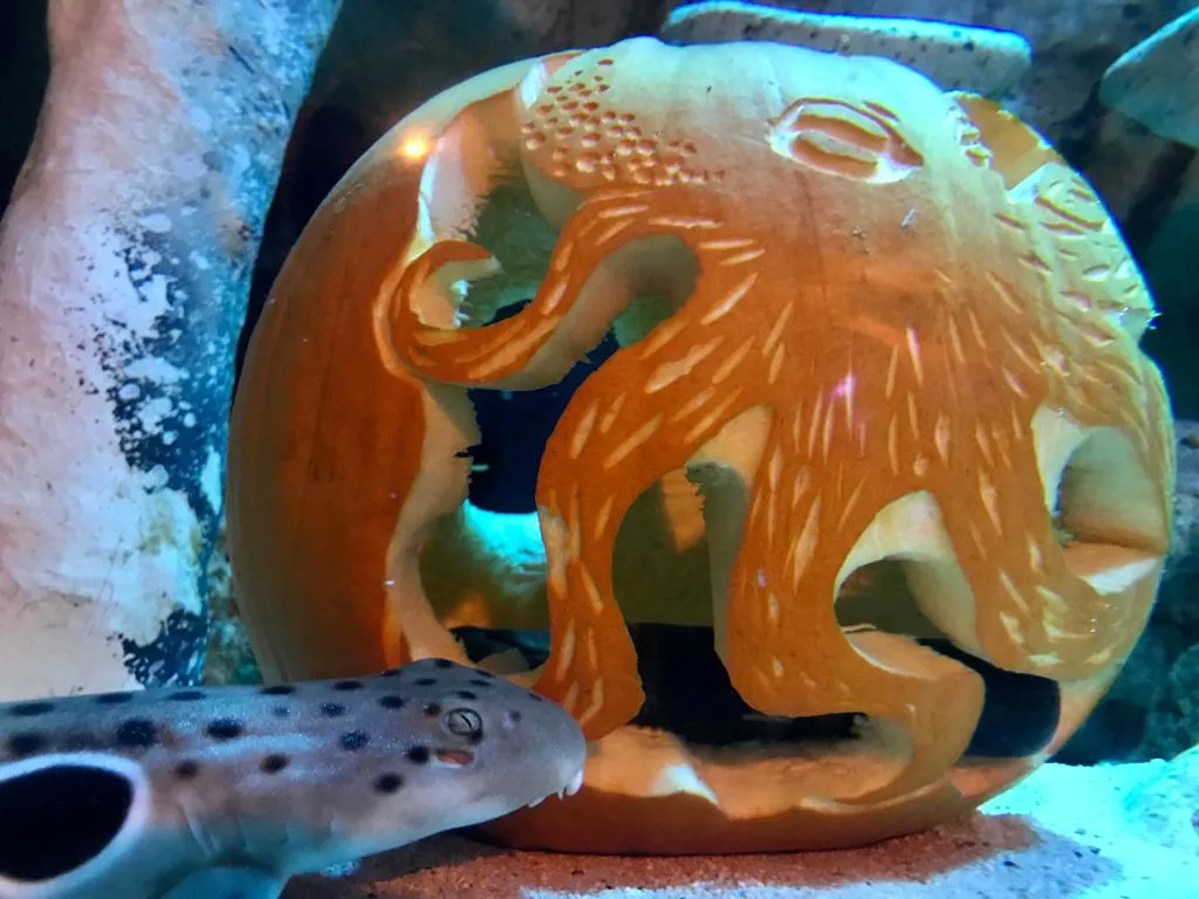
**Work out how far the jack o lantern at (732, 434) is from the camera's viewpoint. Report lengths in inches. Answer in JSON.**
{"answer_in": 11.6}

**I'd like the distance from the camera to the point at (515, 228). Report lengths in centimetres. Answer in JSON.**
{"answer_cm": 37.4}

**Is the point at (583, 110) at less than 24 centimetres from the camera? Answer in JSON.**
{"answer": false}

